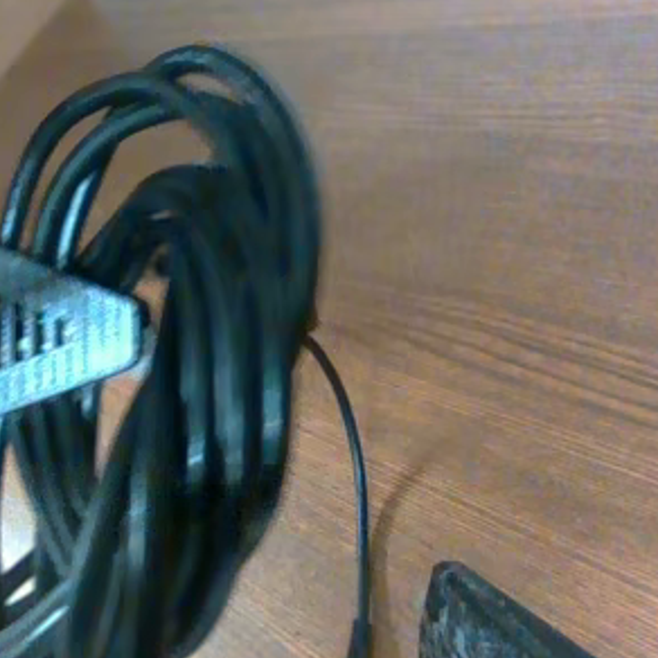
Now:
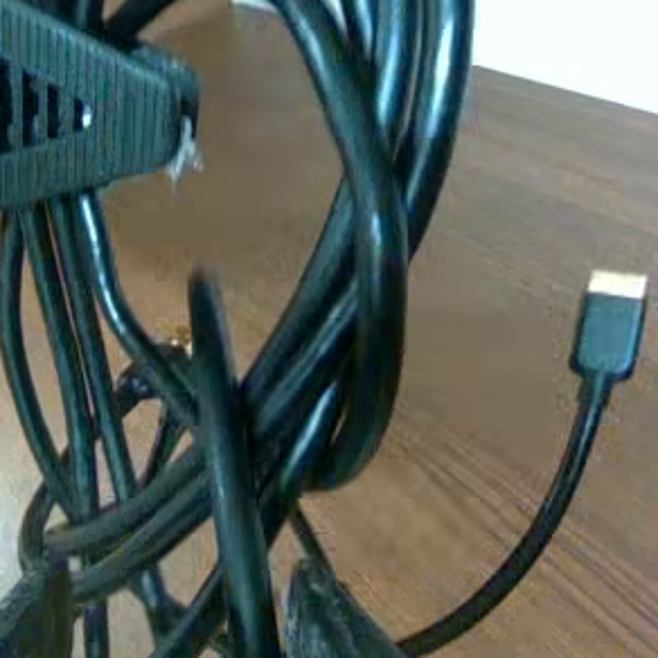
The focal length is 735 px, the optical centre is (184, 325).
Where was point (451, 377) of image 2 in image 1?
[402, 242]
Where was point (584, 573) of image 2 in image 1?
[587, 372]
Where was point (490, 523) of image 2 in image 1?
[483, 363]
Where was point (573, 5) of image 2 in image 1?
out of view
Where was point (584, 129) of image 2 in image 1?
out of view
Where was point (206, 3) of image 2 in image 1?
out of view
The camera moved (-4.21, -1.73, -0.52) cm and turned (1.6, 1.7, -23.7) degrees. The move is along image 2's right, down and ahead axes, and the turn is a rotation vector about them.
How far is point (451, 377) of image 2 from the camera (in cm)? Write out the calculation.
In image 1: (402, 242)
Lens distortion: small
With the camera's turn undone = (402, 242) rotated by (-1.6, -1.7, 23.7) degrees = (389, 352)
Parallax in x = 389 − 451 = -62 px
Pixels from centre = 389 − 184 = 205 px
Depth = (focal length × move right − pixels from centre × move ahead) / parallax = (735 × (-4.21) − 205 × (-0.52)) / (-62) = (-3094.35 − (-106.6)) / (-62) = -2987.75 / (-62) = 48.2 cm
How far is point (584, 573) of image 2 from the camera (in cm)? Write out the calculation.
In image 1: (587, 372)
Lens distortion: small
With the camera's turn undone = (587, 372) rotated by (-1.6, -1.7, 23.7) degrees = (505, 543)
Parallax in x = 505 − 584 = -79 px
Pixels from centre = 505 − 184 = 321 px
Depth = (focal length × move right − pixels from centre × move ahead) / parallax = (735 × (-4.21) − 321 × (-0.52)) / (-79) = (-3094.35 − (-166.92)) / (-79) = -2927.43 / (-79) = 37.1 cm
